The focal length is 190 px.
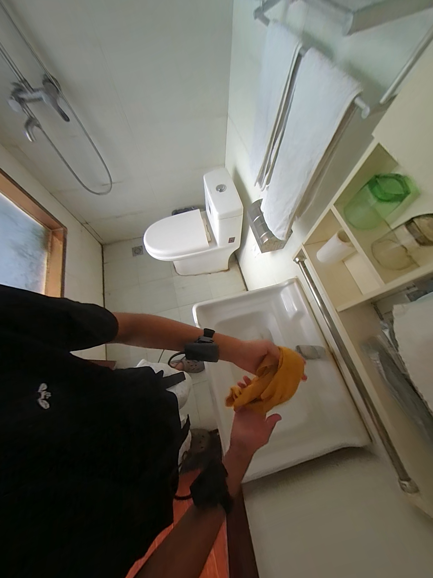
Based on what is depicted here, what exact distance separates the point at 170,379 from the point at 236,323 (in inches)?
14.36

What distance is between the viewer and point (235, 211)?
1.053 meters

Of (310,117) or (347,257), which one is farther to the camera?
(347,257)

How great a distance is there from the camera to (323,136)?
0.380 metres

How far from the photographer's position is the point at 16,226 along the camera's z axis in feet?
3.418

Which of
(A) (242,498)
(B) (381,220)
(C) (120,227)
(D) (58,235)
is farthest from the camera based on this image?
(C) (120,227)

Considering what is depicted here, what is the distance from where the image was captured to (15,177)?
1.138 m

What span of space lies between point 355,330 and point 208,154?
1.397 meters

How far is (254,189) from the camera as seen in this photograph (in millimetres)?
1337

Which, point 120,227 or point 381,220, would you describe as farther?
point 120,227

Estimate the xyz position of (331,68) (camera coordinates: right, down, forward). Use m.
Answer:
(0.206, -0.397, 0.338)

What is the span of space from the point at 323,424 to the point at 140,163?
168.3 cm

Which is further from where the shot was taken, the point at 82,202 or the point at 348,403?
the point at 82,202

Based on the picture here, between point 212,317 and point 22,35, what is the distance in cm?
125.0

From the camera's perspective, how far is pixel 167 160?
4.230ft

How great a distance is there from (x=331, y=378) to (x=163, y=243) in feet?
3.992

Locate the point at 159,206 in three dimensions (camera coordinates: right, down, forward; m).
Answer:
(-0.503, -0.728, 1.658)

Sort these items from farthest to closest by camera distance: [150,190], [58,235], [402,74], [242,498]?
[150,190] → [58,235] → [242,498] → [402,74]

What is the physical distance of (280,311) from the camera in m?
0.813

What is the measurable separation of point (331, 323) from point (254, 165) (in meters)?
1.276

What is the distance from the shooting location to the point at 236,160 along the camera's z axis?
4.569ft

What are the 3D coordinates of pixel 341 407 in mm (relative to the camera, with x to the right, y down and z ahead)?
(415, 393, 626)

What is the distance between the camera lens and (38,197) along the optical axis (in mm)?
1258
